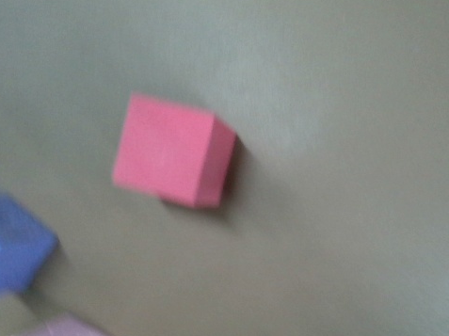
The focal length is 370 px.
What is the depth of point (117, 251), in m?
0.311
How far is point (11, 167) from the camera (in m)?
0.319
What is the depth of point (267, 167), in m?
0.288
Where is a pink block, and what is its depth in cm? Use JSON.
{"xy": [175, 151], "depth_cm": 24.0}
